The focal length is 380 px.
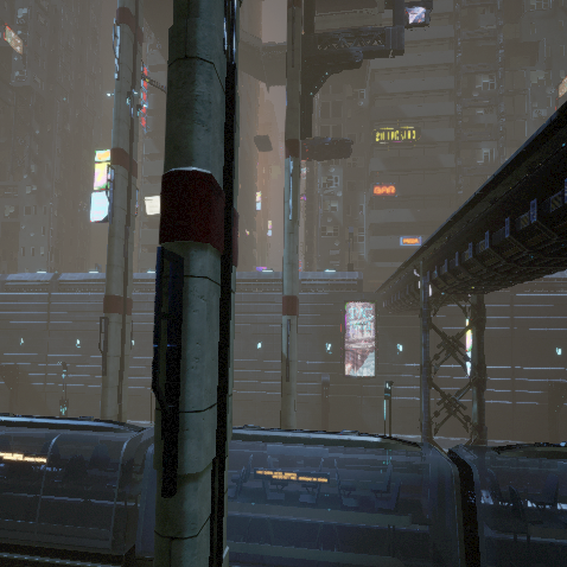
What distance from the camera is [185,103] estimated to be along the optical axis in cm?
608

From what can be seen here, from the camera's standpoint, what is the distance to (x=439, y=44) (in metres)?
46.8

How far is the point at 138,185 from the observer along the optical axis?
3169 inches

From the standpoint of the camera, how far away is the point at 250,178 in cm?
6052

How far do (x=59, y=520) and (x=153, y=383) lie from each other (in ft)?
29.3

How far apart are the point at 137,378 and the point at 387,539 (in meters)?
29.3

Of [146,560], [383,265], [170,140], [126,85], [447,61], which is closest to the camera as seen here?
[170,140]

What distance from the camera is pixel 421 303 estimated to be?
2047 cm

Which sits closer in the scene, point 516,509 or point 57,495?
point 516,509

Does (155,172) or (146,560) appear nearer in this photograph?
(146,560)

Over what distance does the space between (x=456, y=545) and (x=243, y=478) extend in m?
5.71

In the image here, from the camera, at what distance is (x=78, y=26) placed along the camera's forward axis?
2556 inches

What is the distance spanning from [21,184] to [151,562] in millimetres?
61302

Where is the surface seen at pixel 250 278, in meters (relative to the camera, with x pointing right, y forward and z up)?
(-3.08, 35.20, 0.35)

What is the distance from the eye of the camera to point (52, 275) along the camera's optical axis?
37.6 meters

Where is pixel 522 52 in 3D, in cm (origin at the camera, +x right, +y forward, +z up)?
(2871, 5005, 2750)

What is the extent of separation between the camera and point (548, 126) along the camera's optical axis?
825 cm

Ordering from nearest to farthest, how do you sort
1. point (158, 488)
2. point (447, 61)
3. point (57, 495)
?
point (158, 488)
point (57, 495)
point (447, 61)

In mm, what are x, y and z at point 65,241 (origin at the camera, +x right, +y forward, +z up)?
(-34365, 59254, 6419)

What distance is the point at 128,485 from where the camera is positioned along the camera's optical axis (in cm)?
1093

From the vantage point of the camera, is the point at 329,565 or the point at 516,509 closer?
the point at 516,509

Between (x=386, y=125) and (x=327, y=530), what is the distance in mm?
44546

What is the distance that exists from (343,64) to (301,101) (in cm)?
324
